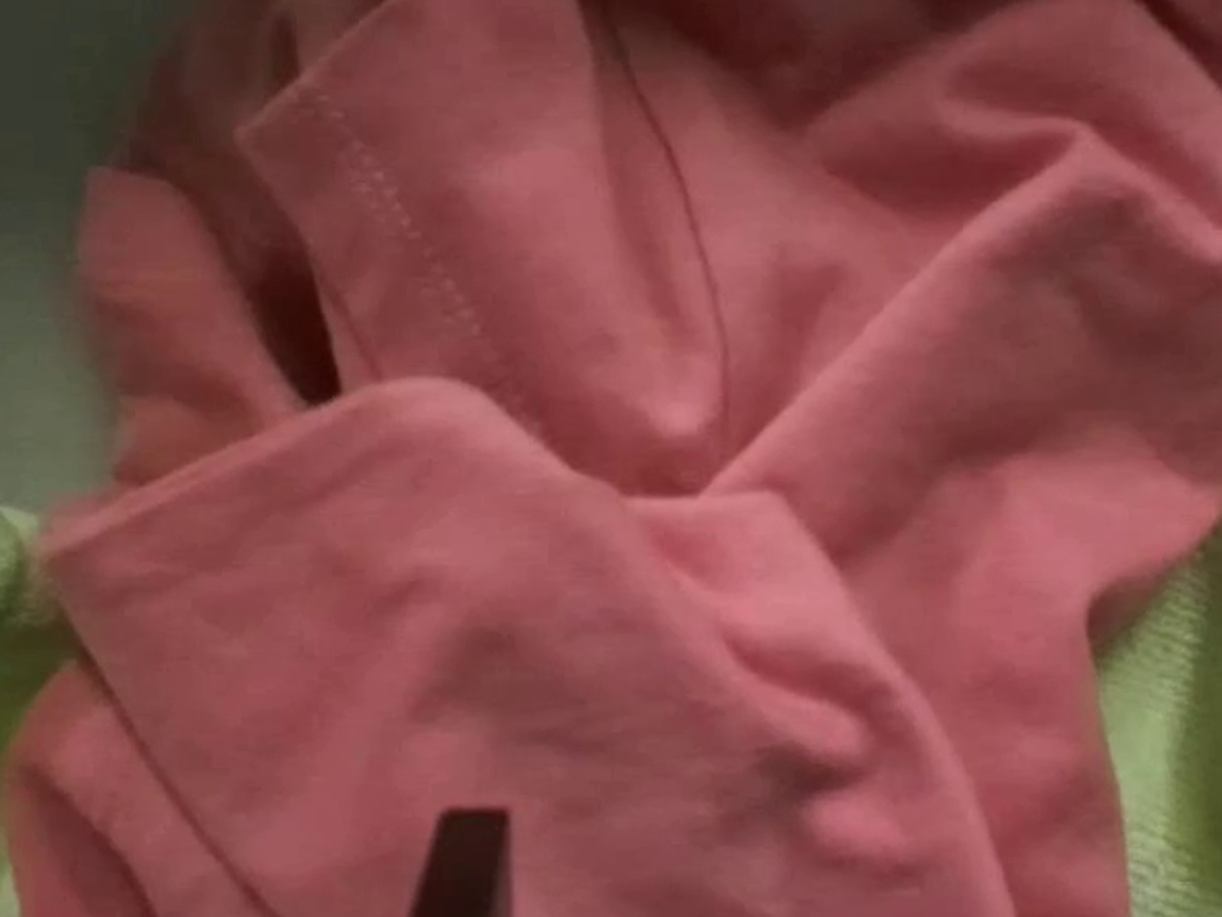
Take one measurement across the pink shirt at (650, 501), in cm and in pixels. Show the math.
True span ~ 15.5 cm
Edge pixels: (120, 431), (1161, 570)
Apparent span = sqrt((1161 - 120)**2 + (570 - 431)**2) = 1050 px
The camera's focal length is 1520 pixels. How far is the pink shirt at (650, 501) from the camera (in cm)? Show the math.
Depth = focal length * true span / apparent span = 1520 * 15.5 / 1050 = 22.4 cm
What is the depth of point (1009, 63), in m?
0.200
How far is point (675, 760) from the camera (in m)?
0.187
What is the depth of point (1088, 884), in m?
0.210
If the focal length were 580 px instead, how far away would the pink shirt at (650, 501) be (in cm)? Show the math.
Depth = focal length * true span / apparent span = 580 * 15.5 / 1050 = 8.6 cm
